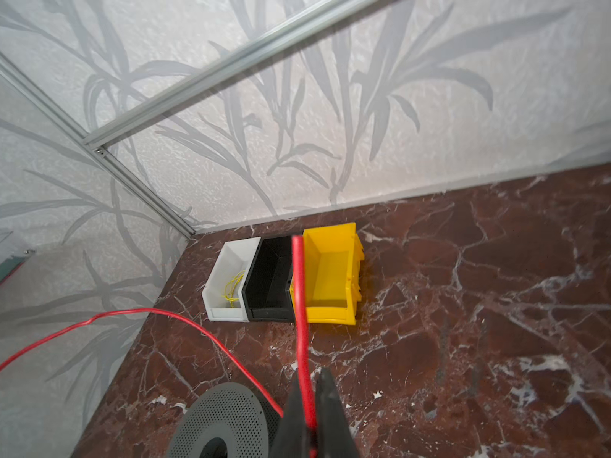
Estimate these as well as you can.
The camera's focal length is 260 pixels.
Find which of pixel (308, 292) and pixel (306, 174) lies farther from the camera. pixel (306, 174)
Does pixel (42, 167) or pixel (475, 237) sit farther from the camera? pixel (42, 167)
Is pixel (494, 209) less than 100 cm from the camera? yes
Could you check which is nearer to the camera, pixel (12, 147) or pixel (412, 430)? pixel (412, 430)
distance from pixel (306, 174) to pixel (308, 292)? 29.7 cm
